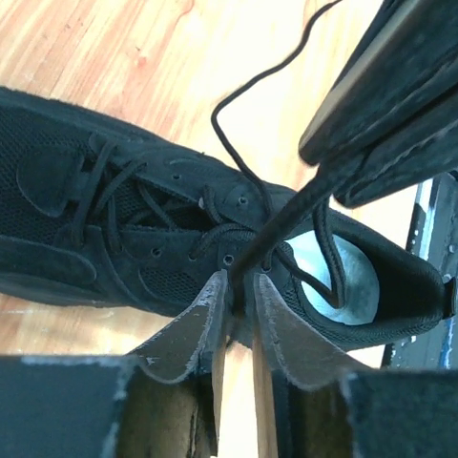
Q: From the camera's view, does the insole at (356, 314) sit to the right or to the left of the shoe at (32, 193)? Return JSON.
A: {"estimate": "right"}
Q: With respect to the picture, does the shoe at (32, 193) head down or up to reach the insole at (356, 314)? Return JSON.
A: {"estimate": "down"}
Q: Assess: does a 50 millimeters forward motion of the gripper leave the fingertips short of the shoe at (32, 193)? Return JSON.
A: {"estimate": false}
